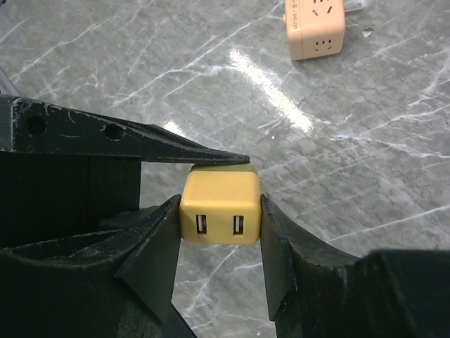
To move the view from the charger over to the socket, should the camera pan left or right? right
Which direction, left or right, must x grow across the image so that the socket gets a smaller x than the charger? left
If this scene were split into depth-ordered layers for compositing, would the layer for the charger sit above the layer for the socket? yes
